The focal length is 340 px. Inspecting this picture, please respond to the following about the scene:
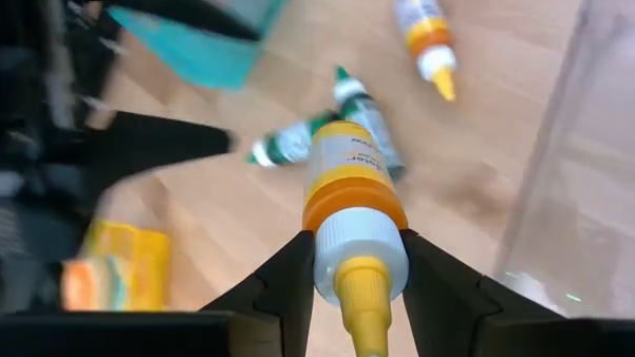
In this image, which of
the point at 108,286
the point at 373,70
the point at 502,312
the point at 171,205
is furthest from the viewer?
the point at 171,205

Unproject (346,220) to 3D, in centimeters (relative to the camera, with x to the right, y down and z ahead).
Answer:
(0.8, 1.2, 9.6)

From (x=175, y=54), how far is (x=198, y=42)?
0.108 ft

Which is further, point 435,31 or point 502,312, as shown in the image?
point 435,31

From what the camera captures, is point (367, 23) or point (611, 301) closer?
point (611, 301)

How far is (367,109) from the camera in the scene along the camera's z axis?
0.29 m

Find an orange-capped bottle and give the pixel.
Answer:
[352, 205]

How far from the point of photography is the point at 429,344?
0.08 m

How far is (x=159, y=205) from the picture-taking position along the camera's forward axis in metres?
0.50

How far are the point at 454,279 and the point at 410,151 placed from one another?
0.24 metres

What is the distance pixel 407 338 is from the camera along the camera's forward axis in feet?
0.94

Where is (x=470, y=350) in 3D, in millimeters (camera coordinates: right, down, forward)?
(28, 31, 60)

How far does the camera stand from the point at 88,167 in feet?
0.50

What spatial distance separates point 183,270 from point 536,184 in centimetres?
41.9

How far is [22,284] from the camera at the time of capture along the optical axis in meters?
2.72

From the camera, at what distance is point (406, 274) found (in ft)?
0.29

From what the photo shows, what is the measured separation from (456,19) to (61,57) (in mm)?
281

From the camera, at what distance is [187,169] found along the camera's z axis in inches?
18.60
